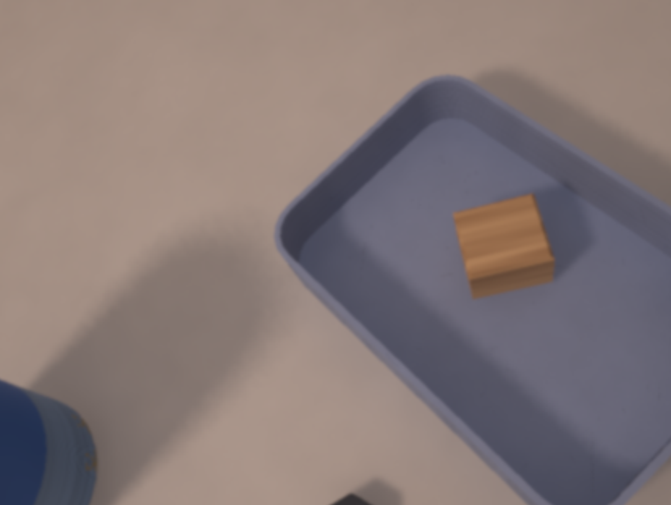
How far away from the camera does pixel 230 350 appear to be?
11.02 inches

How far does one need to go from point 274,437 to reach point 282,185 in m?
0.12

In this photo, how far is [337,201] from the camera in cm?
28.8

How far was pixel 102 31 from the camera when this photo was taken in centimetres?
39.4

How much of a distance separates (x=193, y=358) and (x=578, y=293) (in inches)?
6.39

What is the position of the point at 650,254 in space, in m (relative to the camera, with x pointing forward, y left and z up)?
(0.249, -0.120, -0.001)

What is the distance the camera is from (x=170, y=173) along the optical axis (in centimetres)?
33.2

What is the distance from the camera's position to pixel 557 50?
305mm

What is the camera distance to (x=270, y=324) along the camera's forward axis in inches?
11.04

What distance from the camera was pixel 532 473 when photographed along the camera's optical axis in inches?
8.88

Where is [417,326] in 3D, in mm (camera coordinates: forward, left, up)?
(260, -33, -30)

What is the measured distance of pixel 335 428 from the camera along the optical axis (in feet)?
0.83
